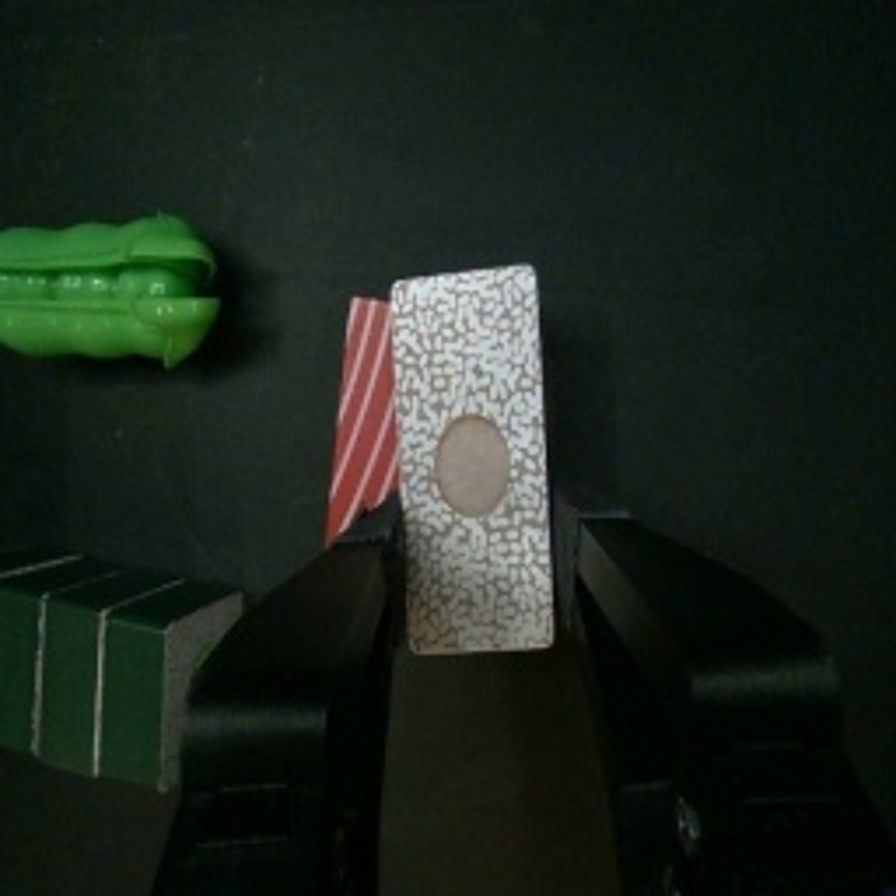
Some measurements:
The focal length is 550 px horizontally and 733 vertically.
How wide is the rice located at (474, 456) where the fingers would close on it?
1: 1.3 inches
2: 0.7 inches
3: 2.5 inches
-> 1: 1.3 inches
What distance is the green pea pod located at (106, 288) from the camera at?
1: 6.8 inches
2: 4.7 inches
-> 1: 6.8 inches
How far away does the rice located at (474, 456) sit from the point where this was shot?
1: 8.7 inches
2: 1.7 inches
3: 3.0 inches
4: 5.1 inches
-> 4: 5.1 inches
